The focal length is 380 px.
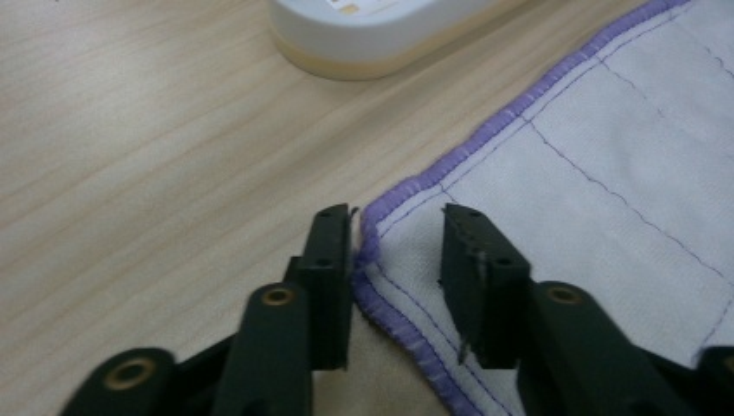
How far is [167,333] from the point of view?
0.329 feet

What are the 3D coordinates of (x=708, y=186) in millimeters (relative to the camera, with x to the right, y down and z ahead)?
(120, -7, 130)

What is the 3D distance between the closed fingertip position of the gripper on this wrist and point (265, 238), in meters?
0.04

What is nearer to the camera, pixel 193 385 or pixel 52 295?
pixel 193 385

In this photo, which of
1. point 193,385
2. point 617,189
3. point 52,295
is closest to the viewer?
point 193,385

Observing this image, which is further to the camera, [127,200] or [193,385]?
[127,200]

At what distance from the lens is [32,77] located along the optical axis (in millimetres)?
137

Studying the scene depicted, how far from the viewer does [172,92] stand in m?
0.14

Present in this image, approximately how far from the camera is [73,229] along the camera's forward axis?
112mm

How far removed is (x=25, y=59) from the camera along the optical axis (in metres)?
0.14

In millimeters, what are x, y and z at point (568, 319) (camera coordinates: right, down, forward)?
(33, 18, 60)

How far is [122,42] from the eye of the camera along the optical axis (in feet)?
0.48

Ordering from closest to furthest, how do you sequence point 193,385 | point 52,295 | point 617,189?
point 193,385 < point 52,295 < point 617,189

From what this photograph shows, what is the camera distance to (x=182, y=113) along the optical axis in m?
0.13

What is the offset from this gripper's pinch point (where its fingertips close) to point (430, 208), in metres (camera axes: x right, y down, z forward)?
(0.009, -0.006, 0.004)

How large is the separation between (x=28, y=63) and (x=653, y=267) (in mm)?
230

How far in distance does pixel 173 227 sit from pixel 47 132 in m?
0.06

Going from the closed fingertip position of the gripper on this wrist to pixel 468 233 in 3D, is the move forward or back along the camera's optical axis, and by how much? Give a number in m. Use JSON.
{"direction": "back", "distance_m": 0.031}

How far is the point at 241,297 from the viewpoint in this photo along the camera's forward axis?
0.11 metres

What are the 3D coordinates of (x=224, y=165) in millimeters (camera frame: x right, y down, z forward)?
(-47, -14, 125)

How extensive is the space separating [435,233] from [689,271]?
8.4 centimetres

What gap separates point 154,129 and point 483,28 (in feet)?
0.45

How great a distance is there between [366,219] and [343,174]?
19 millimetres

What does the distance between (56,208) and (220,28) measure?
0.09m

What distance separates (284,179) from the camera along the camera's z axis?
12.3 cm

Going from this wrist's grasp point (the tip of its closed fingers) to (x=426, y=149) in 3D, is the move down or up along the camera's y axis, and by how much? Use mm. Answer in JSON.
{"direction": "up", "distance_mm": 27}

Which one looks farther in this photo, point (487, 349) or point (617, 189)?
point (617, 189)
